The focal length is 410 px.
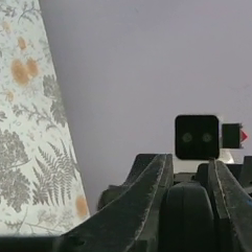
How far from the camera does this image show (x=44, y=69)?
2.288ft

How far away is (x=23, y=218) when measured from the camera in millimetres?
548

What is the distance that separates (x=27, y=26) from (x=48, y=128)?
166 millimetres

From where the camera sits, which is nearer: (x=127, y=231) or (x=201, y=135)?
(x=127, y=231)

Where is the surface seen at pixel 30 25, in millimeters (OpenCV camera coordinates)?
(-151, -162, 692)

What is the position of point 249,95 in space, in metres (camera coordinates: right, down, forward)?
(0.211, -0.052, 0.679)

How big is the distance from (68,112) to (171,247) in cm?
69.5

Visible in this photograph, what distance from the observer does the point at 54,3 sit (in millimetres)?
779

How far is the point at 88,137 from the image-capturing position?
30.11 inches

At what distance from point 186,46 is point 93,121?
0.706 ft

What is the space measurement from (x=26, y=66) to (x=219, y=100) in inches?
12.46

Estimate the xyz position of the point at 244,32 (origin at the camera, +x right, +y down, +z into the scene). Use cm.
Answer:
(20.2, -16.0, 68.0)

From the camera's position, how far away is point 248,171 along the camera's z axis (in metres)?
0.293

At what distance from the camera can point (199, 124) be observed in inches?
13.89

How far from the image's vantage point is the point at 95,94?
760 mm

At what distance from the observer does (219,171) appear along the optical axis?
123mm

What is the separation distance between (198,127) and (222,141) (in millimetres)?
29

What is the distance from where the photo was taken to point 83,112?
766 millimetres

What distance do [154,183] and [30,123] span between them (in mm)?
524
